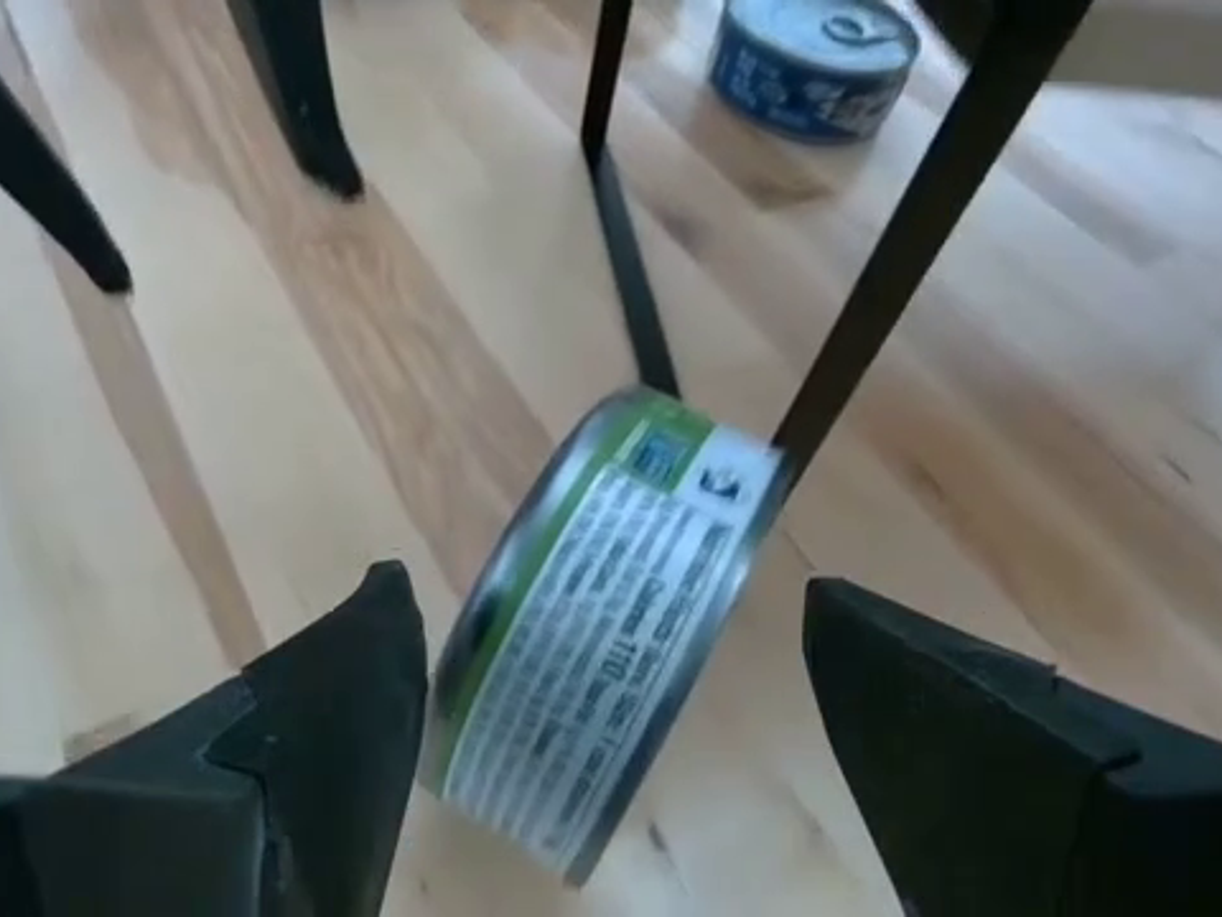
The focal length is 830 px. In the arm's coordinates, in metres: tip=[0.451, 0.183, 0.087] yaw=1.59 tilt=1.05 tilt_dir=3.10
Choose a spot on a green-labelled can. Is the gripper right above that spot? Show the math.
Green-labelled can: pixel (602, 612)
Where the gripper would land: (628, 610)
Gap right in the image ≈ -0.004 m
Gap up in the image ≈ 0.000 m
Image right, in the arm's axes = (cos(yaw), sin(yaw)) = (cos(1.59), sin(1.59)) = (-0.019, 1.000)
Image up, in the arm's axes = (-sin(yaw), cos(yaw)) = (-1.000, -0.019)
Move = gap right × image right + gap up × image up = -0.004 × (-0.019, 1.000) + 0.000 × (-1.000, -0.019) = (0.000, -0.004) m
Target = tip + move = (0.451, 0.183) + (0.000, -0.004) = (0.451, 0.179) m
Length of the move = √(0.000² + (-0.004)²) = 0.004 m
Lined up (within 0.02 m)? 0.004 < 0.02, so yes
